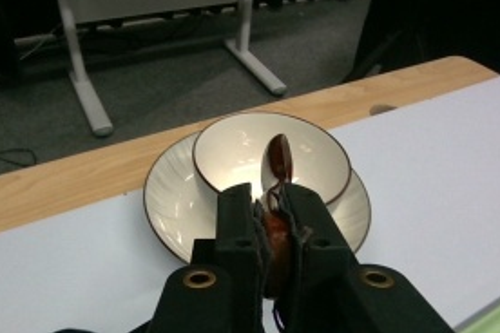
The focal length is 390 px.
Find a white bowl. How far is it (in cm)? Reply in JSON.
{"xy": [229, 145], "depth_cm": 31.6}
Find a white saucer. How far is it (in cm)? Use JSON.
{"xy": [178, 198], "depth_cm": 33.2}
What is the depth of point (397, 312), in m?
0.064
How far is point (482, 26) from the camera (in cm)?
118.0
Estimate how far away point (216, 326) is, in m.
0.062
